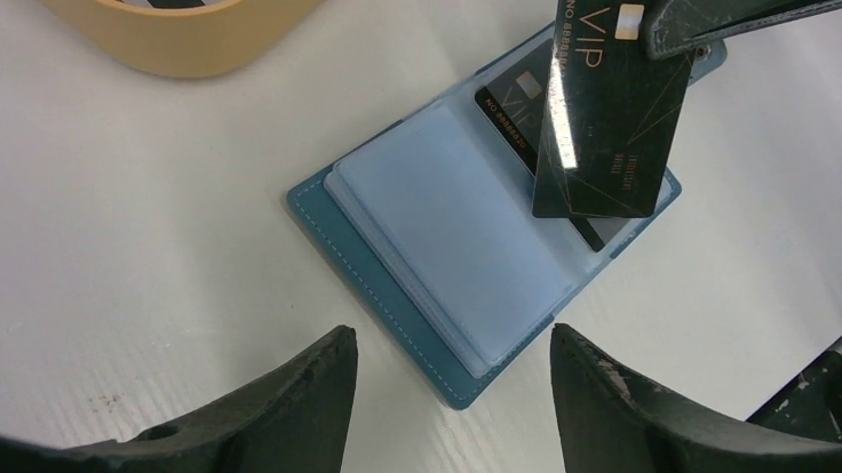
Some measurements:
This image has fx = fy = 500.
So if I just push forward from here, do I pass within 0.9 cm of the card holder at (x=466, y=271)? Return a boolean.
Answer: false
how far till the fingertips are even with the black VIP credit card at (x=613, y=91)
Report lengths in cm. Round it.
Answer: 9 cm from the fingertips.
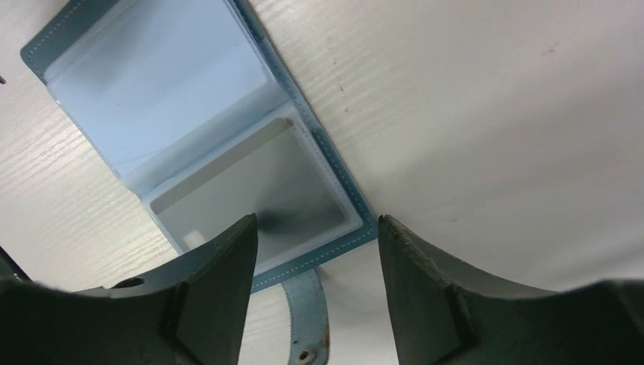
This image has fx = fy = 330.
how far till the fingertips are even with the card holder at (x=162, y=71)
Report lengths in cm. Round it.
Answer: 4 cm from the fingertips.
